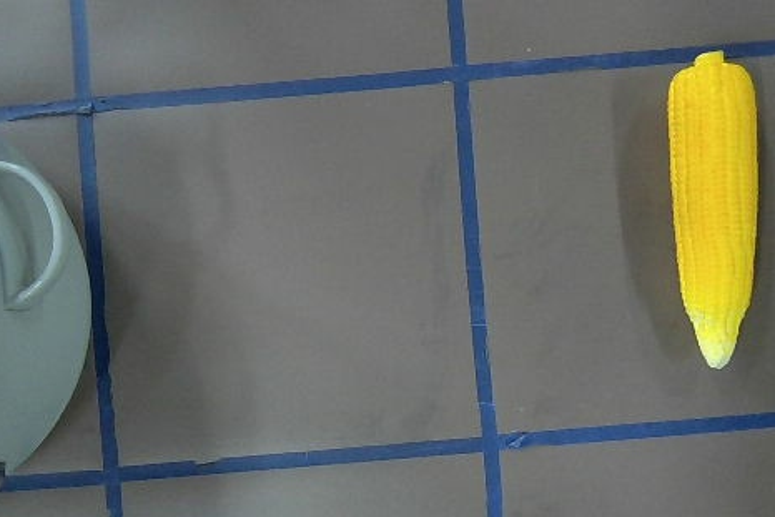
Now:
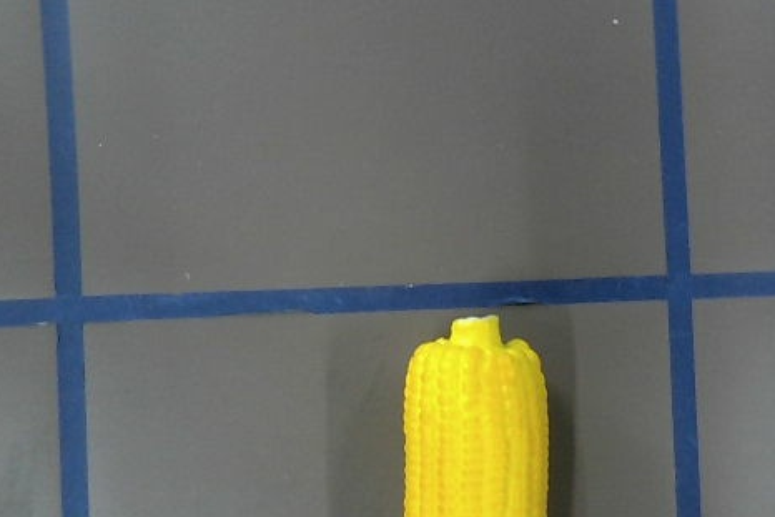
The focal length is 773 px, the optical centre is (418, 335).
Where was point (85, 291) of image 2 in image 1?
[469, 62]
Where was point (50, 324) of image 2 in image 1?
[450, 83]
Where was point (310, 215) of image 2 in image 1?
[598, 10]
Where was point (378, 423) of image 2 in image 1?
[644, 133]
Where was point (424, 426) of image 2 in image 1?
[687, 111]
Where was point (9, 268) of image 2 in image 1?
[425, 51]
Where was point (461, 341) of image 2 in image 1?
[705, 62]
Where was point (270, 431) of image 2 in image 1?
[580, 140]
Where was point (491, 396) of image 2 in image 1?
[727, 88]
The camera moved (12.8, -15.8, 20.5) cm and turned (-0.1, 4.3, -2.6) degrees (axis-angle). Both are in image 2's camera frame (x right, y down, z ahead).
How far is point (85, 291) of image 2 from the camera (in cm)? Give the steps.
Same point in image 1: (469, 62)
Lens distortion: small
With the camera's turn undone = (469, 62) rotated by (0.1, -4.3, 2.6) degrees = (423, 63)
Disparity in x = 423 - 85 = 338 px
Pixels from centre = 423 - 418 = 5 px
Depth = (focal length * move right - pixels from centre * move ahead) / disparity = (773 * 12.8 - 5 * 20.5) / 338 = (9894.4 - 102.5) / 338 = 9791.9 / 338 = 29.0 cm
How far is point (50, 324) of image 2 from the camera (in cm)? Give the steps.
Same point in image 1: (450, 83)
Lens distortion: small
With the camera's turn undone = (450, 83) rotated by (0.1, -4.3, 2.6) degrees = (403, 82)
Disparity in x = 403 - 50 = 353 px
Pixels from centre = 403 - 418 = -15 px
Depth = (focal length * move right - pixels from centre * move ahead) / disparity = (773 * 12.8 - (-15) * 20.5) / 353 = (9894.4 - (-307.5)) / 353 = 10201.9 / 353 = 28.9 cm
